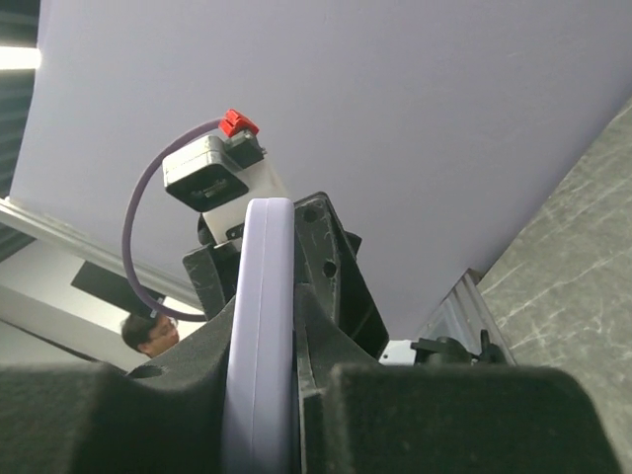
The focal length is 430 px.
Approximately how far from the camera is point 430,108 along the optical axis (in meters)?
0.709

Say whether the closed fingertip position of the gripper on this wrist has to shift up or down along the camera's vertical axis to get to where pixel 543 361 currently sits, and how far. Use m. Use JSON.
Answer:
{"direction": "down", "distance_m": 0.146}

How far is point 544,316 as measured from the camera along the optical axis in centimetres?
61.0

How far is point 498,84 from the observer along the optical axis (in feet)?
2.259

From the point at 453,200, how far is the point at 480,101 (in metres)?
0.173

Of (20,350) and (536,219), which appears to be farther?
(20,350)

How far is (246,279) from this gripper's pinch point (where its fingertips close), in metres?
0.057

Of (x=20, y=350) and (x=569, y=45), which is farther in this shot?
(x=20, y=350)

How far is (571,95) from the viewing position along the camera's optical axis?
69.0 centimetres

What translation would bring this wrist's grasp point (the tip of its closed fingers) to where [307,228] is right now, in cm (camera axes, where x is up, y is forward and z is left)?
(2.3, 9.9, -0.8)

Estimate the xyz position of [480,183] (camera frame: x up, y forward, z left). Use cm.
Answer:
(9.4, 75.9, -28.5)

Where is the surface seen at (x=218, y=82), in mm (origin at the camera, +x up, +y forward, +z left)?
(258, 707, 163)

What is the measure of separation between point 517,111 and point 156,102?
603 mm

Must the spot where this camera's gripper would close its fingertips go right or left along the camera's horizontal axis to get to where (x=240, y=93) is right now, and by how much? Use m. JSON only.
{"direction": "left", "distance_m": 0.115}

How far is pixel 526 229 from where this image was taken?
29.00 inches

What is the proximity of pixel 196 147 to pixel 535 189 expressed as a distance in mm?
678

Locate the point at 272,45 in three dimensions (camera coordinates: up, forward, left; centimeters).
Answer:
(30.6, 67.9, 7.1)

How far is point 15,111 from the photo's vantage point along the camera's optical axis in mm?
2824

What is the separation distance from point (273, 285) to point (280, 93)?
2.195 feet

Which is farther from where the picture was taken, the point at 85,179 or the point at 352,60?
the point at 85,179

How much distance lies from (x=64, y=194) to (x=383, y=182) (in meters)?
0.611

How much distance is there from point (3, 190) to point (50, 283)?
78.0 cm

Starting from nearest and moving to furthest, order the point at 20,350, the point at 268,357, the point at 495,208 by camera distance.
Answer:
the point at 268,357
the point at 495,208
the point at 20,350

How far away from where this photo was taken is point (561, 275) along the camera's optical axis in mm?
616

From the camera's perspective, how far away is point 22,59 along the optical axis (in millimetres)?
2441

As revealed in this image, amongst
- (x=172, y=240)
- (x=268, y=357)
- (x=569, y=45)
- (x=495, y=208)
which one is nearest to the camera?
(x=268, y=357)

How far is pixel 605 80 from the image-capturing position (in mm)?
678
